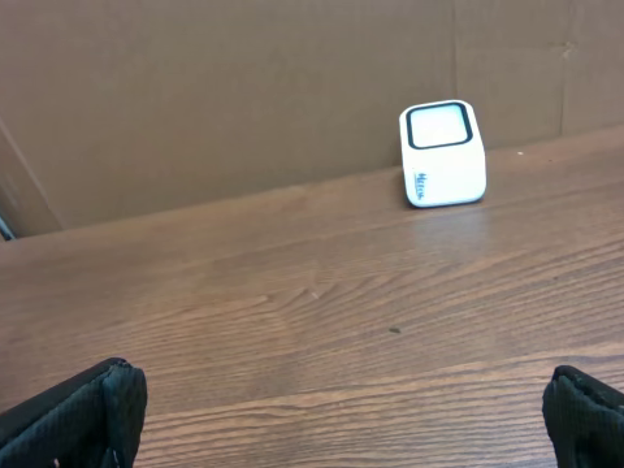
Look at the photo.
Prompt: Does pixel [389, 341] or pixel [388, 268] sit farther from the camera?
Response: pixel [388, 268]

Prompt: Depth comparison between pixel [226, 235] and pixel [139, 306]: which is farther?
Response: pixel [226, 235]

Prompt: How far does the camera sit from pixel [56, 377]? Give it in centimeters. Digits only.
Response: 38.8

